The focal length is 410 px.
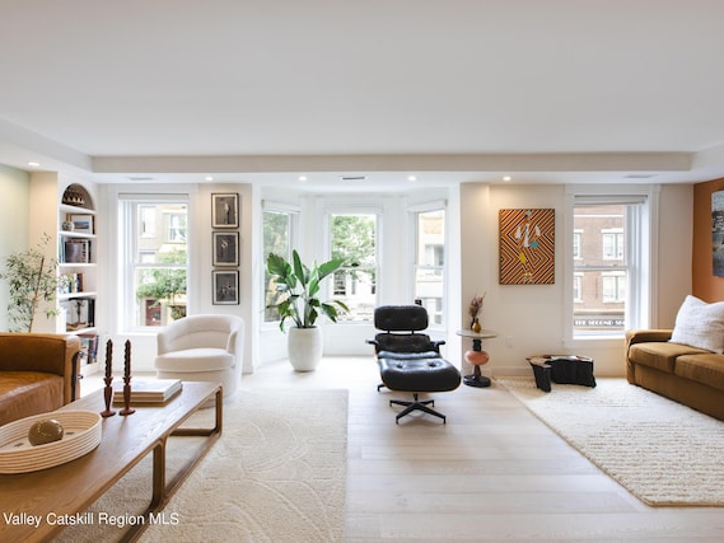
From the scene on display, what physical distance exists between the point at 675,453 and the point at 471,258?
8.35ft

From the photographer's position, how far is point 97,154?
13.8ft

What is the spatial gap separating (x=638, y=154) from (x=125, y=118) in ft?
15.8

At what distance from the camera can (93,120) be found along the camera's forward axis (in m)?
3.17

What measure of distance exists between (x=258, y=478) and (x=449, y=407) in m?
1.96

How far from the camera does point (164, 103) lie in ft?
9.36

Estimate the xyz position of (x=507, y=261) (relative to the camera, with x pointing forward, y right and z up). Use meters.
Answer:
(4.85, 1.70, 0.12)

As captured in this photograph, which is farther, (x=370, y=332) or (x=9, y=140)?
(x=370, y=332)

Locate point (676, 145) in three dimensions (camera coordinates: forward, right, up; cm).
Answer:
(398, 300, 120)

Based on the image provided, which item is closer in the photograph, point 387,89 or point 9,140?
point 387,89

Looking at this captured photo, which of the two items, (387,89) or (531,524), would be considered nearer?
(531,524)

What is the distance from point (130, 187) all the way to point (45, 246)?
3.73ft

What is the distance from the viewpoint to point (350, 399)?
399cm

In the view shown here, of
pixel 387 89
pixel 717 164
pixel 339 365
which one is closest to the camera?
pixel 387 89

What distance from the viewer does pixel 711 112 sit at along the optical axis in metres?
3.11

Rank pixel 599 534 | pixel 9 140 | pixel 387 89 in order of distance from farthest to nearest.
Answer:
1. pixel 9 140
2. pixel 387 89
3. pixel 599 534

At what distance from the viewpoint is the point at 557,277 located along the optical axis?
4939 millimetres

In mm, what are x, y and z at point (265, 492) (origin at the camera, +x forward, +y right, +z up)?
(2324, -552, -1262)

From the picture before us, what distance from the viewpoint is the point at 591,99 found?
285cm

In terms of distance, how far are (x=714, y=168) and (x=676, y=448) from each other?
2889 millimetres

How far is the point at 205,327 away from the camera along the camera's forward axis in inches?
168

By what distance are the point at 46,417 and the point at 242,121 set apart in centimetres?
236

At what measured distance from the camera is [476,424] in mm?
3412
